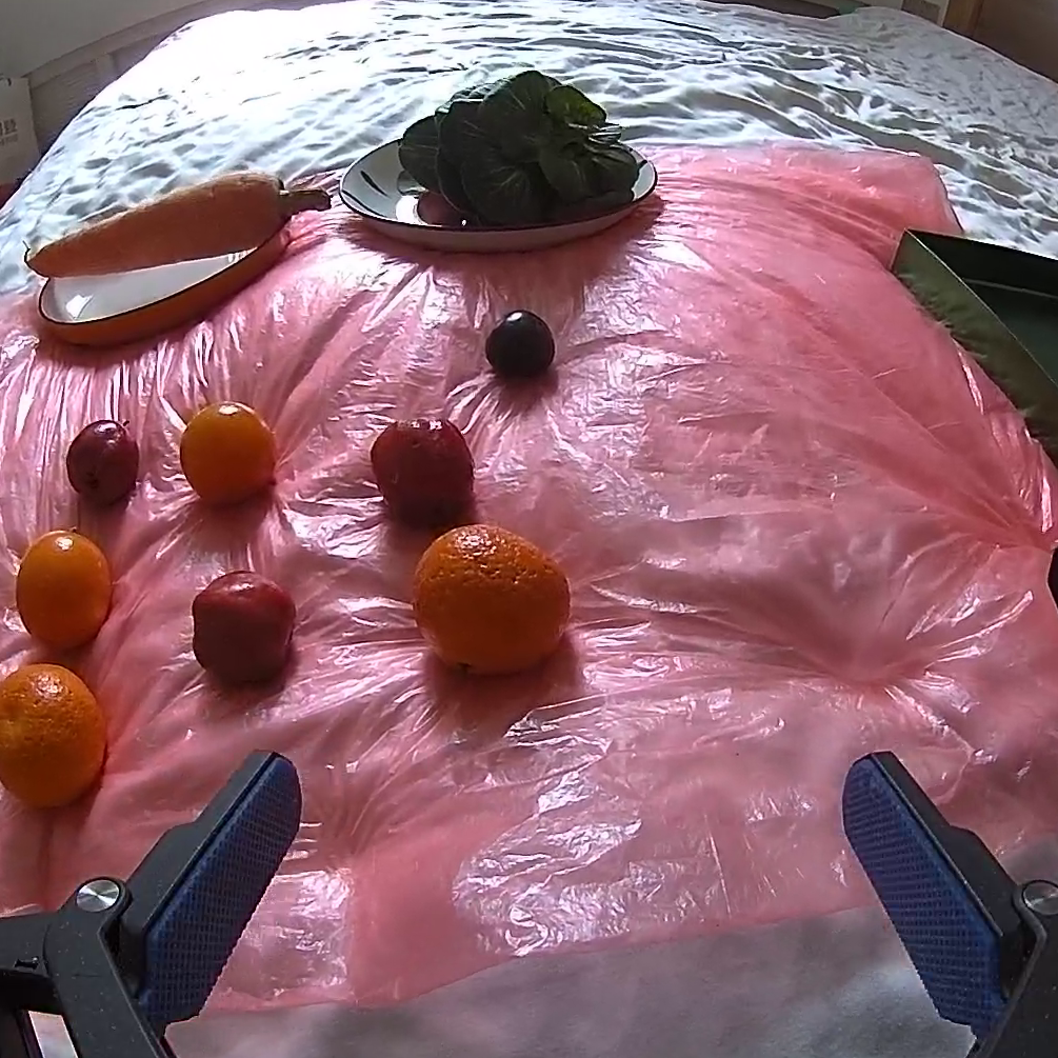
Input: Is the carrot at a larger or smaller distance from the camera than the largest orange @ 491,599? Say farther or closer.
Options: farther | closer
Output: farther
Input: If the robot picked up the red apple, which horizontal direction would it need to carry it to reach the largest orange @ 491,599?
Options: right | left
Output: right
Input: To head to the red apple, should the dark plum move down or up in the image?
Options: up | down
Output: down
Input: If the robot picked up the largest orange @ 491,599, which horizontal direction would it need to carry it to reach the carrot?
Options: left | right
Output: left
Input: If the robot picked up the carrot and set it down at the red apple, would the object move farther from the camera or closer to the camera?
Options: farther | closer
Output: closer
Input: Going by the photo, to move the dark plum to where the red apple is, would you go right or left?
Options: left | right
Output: left
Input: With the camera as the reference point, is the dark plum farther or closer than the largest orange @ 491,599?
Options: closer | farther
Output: farther
